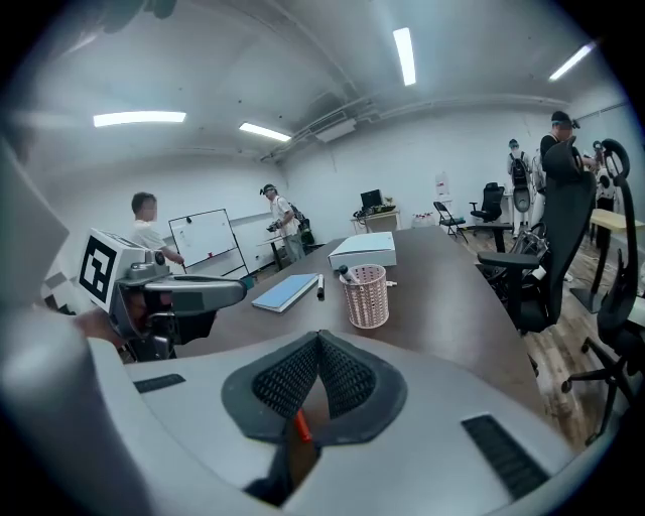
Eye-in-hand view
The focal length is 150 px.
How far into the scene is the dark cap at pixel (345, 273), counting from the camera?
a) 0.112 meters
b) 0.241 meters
b) 0.241 meters
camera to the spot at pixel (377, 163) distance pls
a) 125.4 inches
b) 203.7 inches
a) 125.4 inches
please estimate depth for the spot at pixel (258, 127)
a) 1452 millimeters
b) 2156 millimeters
b) 2156 millimeters
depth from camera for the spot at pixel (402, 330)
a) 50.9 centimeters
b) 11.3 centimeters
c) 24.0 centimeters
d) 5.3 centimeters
c) 24.0 centimeters
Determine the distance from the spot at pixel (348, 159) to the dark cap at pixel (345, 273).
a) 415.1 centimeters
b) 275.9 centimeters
a) 415.1 centimeters
